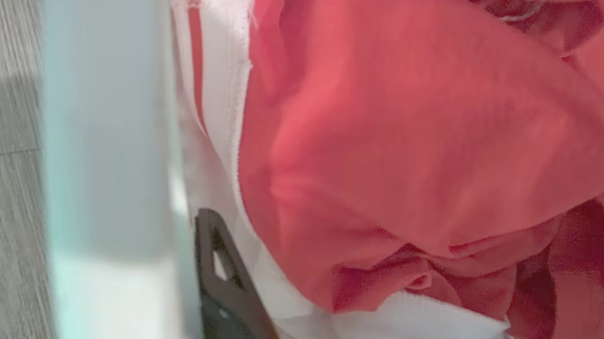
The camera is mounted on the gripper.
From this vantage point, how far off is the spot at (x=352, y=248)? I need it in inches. 6.5 inches.
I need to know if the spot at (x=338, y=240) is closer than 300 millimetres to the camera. Yes.
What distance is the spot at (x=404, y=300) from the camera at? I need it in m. 0.180 metres.
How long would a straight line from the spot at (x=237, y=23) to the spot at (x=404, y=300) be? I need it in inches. 4.8 inches.
